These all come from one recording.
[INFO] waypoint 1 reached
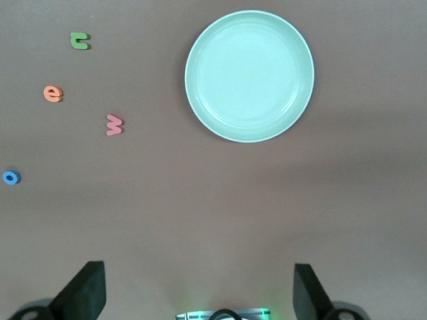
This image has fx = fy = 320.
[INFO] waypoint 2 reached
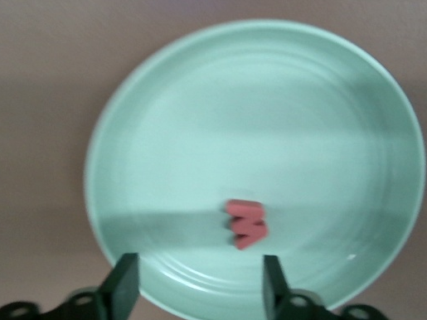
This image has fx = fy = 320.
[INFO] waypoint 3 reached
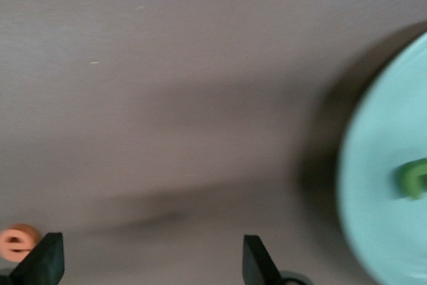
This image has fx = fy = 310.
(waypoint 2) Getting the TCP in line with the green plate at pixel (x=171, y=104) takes 18 millimeters left and 85 millimeters up.
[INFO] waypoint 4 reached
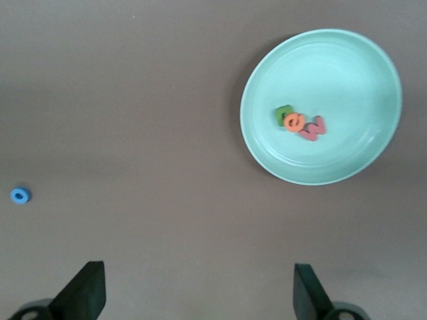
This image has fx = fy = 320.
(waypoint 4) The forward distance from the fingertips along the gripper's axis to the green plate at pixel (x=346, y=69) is 247 millimeters.
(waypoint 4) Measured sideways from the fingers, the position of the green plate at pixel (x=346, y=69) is 165 millimeters right.
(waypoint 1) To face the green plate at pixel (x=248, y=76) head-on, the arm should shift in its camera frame up.
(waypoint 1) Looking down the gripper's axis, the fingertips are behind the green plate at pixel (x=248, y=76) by 360 millimeters.
